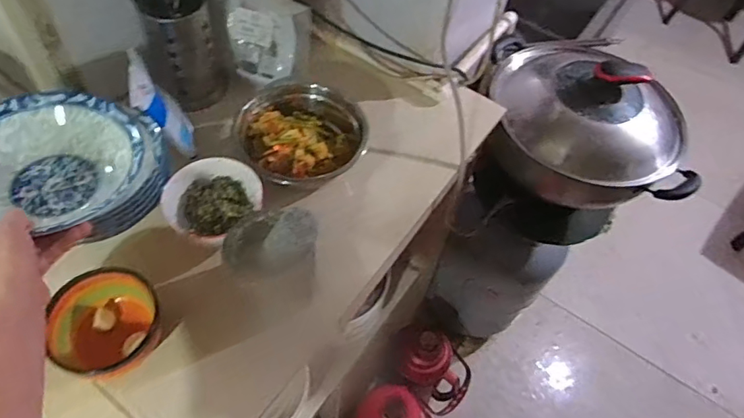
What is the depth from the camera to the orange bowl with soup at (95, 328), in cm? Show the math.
Edges: (46, 321), (159, 321)
True span parallel to the image plane ≈ 13.4 cm
Span in pixels = 159 - 46 = 113 px
Focal length ≈ 510 px
Distance = focal length * true span / span in pixels = 510 * 13.4 / 113 = 60.5 cm
